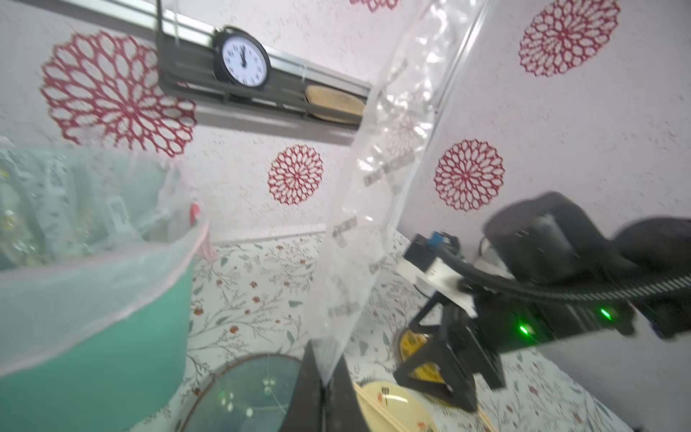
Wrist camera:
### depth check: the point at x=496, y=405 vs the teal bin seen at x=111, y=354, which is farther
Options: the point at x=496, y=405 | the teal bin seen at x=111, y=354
the point at x=496, y=405

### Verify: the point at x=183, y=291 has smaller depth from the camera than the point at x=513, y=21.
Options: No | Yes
Yes

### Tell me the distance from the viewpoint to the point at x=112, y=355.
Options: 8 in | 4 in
8 in

